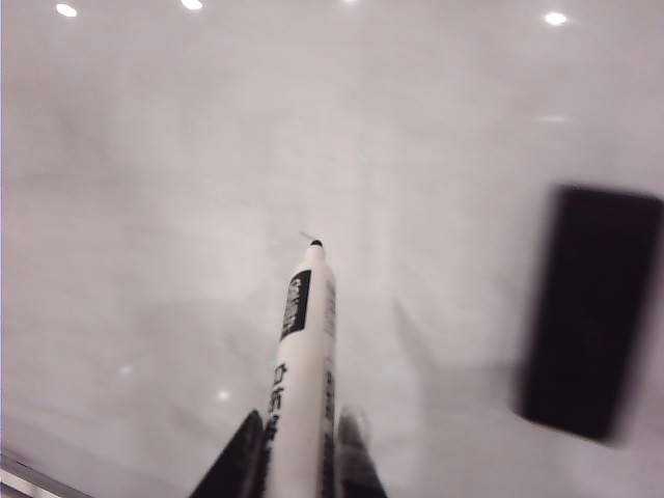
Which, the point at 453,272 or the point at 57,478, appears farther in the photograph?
the point at 57,478

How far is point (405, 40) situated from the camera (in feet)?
0.86

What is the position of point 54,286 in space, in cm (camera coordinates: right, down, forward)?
(-25.2, 3.5, 42.1)

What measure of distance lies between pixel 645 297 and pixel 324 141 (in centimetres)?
19.0

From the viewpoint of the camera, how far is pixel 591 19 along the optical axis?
227 mm

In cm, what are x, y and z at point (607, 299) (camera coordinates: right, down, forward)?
(12.9, 2.5, 22.6)

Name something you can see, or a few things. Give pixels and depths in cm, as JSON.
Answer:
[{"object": "black rectangular block", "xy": [591, 322], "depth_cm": 23.1}, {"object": "glossy whiteboard", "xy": [208, 156], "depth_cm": 32.7}, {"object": "marker", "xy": [301, 342], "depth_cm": 11.6}]

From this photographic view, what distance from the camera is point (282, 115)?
11.78 inches

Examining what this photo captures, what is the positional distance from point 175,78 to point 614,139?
27.0 cm

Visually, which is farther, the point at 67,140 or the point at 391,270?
the point at 67,140

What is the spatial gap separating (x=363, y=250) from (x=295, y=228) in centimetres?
5.0

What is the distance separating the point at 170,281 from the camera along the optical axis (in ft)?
1.20

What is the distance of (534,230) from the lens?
25.5 cm

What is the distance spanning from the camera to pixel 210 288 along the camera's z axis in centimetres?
35.3

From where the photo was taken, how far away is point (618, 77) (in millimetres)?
227

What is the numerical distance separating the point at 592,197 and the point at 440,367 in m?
0.13

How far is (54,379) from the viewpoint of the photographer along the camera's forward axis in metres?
0.45

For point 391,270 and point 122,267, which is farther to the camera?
point 122,267
